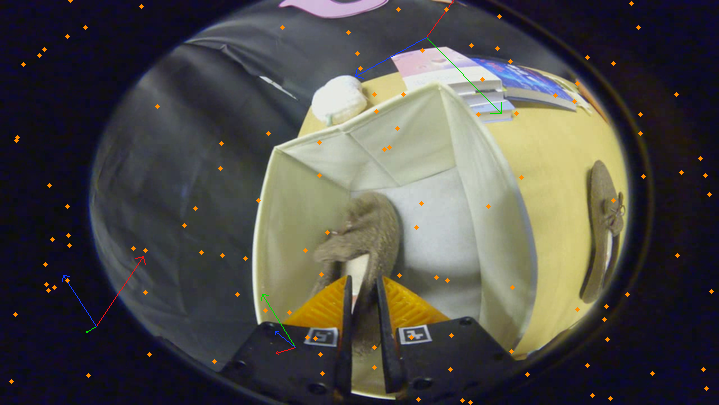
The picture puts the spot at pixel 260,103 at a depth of 0.465 meters.
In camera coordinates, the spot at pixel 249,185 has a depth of 0.490 meters.
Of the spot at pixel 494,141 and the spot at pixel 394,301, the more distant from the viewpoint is the spot at pixel 394,301.
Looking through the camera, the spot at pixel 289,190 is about 0.175 meters away.
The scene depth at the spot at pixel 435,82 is 0.098 meters.
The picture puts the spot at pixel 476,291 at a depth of 0.169 meters.
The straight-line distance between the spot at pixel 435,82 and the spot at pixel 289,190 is 0.174 meters.
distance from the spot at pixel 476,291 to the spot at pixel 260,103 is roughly 0.792 meters
